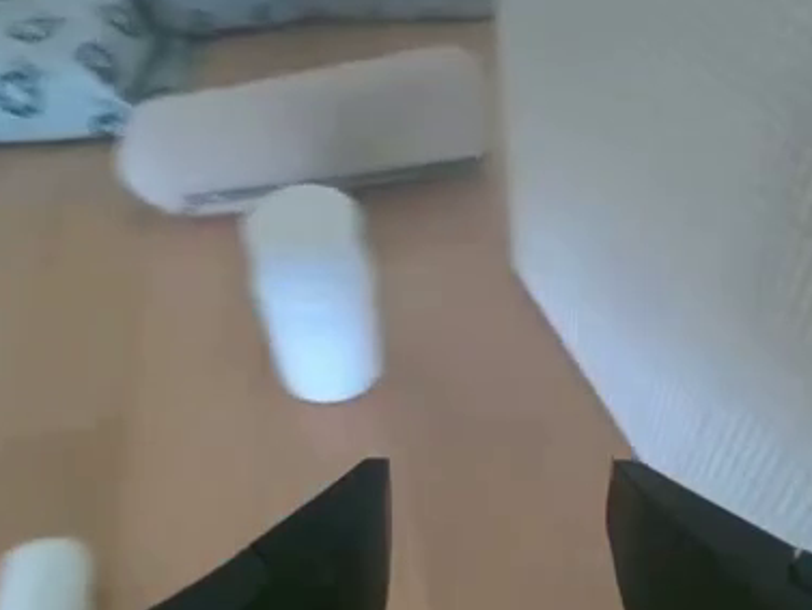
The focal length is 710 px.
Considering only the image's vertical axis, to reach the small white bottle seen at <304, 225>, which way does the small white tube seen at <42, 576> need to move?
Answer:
Up
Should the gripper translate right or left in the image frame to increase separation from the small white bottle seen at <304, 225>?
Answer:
Right
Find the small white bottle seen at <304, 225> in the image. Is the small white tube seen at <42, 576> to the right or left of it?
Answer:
Left
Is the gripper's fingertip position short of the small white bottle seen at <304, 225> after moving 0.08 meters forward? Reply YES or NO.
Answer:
YES
